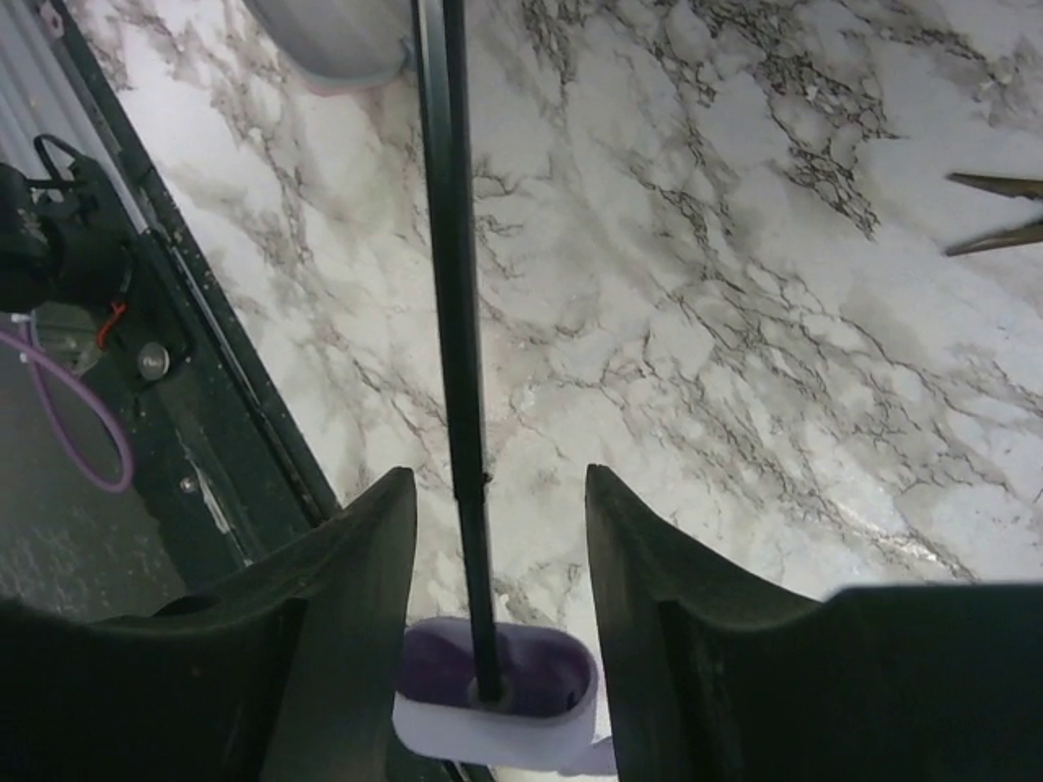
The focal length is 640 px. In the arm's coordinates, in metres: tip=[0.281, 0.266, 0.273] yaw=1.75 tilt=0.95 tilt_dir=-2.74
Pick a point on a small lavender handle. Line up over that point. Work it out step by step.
Small lavender handle: pixel (497, 702)
Spot straight below the gripper: (637, 444)
Gap right in the image ~ -0.005 m
Gap up in the image ~ -0.057 m
Image right, in the arm's axes = (cos(yaw), sin(yaw)) = (cos(1.75), sin(1.75)) = (-0.178, 0.984)
Image up, in the arm's axes = (-sin(yaw), cos(yaw)) = (-0.984, -0.178)
Move = gap right * image right + gap up * image up = -0.005 * (-0.178, 0.984) + (-0.057) * (-0.984, -0.178) = (0.057, 0.005) m
Goal = tip + move = (0.281, 0.266) + (0.057, 0.005) = (0.338, 0.271) m
Length of the move = sqrt(0.057**2 + 0.005**2) = 0.057 m
Lined up already (within 0.02 m)? 0.057 >= 0.02, so no
